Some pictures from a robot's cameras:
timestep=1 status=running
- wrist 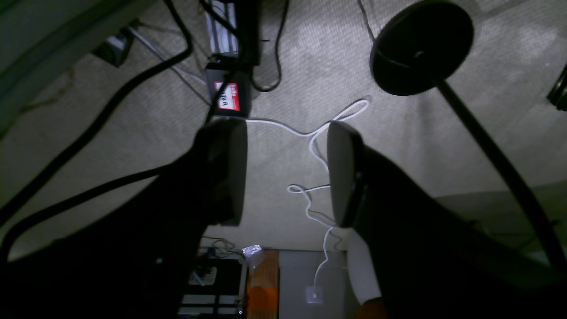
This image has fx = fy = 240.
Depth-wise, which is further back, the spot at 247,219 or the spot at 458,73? Given the spot at 247,219 and the spot at 458,73, the farther one from the lens is the spot at 247,219.
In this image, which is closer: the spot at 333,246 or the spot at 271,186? Between the spot at 333,246 and the spot at 271,186, the lens is nearest to the spot at 271,186.
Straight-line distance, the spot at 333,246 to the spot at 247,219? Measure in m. Taking depth into account, the spot at 333,246 and the spot at 247,219 are 0.577 meters apart.
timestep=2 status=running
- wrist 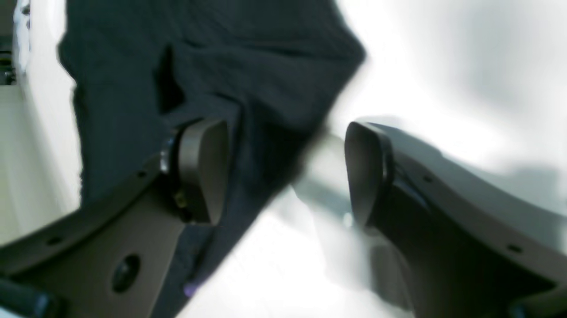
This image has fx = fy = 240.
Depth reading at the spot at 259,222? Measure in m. The camera is separated from the spot at 259,222 by 0.170 meters.
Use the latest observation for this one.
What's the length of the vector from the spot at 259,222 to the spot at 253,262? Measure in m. The spot at 259,222 and the spot at 253,262 are 0.042 meters apart.
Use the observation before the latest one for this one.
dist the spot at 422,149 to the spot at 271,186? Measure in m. A string stretched from the spot at 422,149 to the spot at 271,186 would measure 0.575 meters.
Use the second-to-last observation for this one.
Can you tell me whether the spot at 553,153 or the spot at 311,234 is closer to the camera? Between the spot at 311,234 and the spot at 553,153, the nearer to the camera turns out to be the spot at 553,153.
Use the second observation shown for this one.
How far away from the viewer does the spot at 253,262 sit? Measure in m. The spot at 253,262 sits 0.190 meters from the camera.
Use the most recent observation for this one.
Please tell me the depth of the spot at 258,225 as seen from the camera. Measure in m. From the lens, the spot at 258,225 is about 0.172 meters away.
